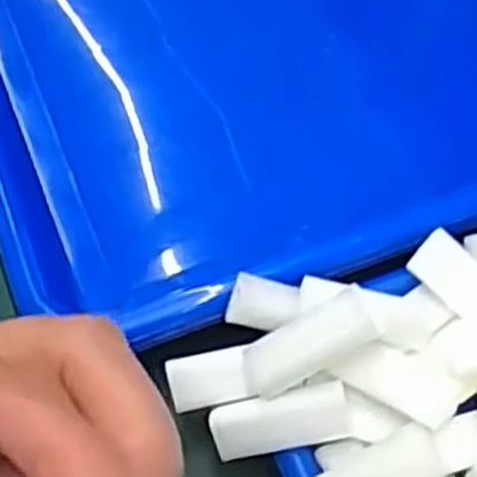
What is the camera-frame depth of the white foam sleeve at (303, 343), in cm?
28.9
